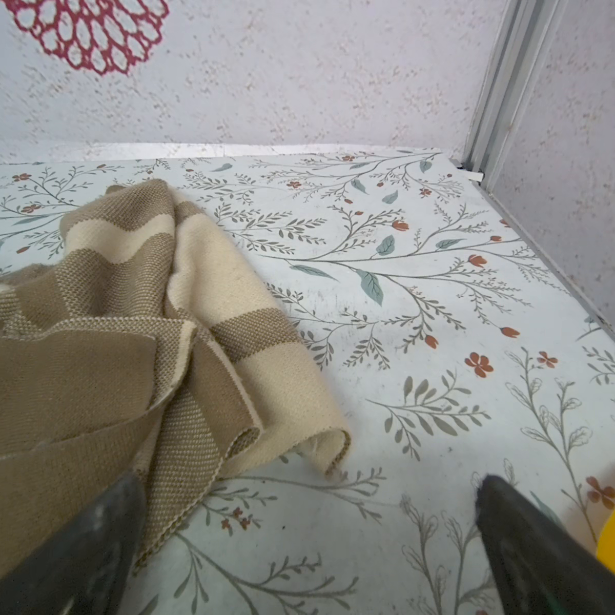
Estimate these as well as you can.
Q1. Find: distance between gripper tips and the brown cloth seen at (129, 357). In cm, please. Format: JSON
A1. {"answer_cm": 12.9}

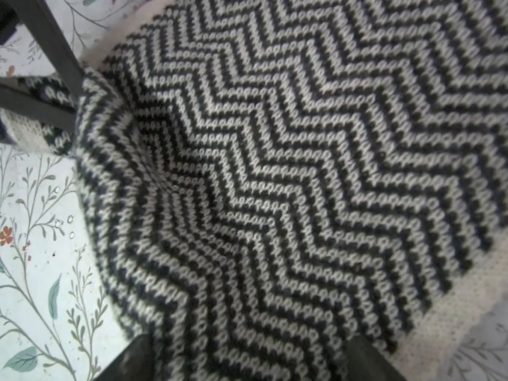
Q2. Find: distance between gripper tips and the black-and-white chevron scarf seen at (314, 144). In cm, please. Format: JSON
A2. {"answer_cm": 9.3}

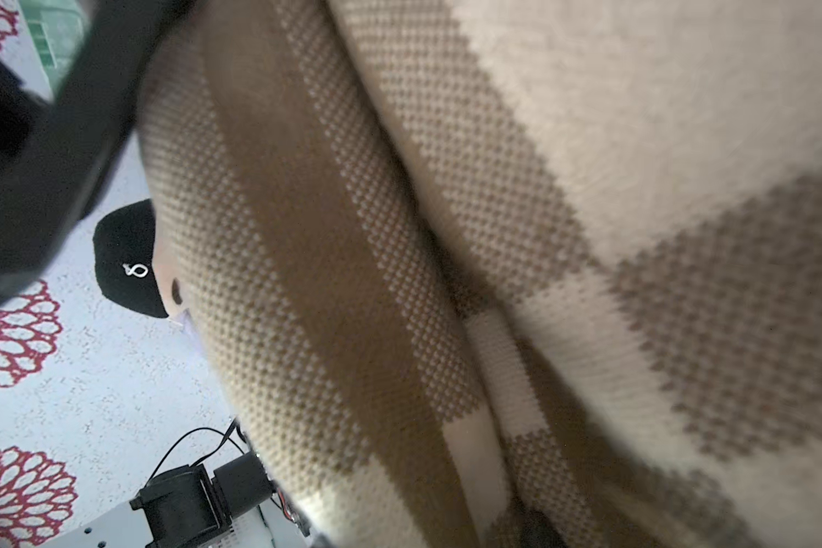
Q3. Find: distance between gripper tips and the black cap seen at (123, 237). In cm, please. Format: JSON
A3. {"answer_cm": 44.1}

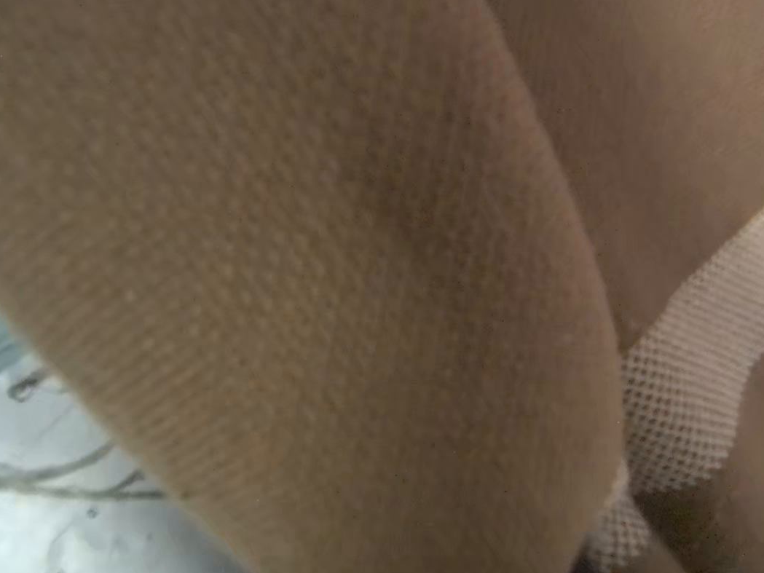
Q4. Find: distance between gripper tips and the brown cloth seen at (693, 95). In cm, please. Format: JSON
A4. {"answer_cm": 10.1}

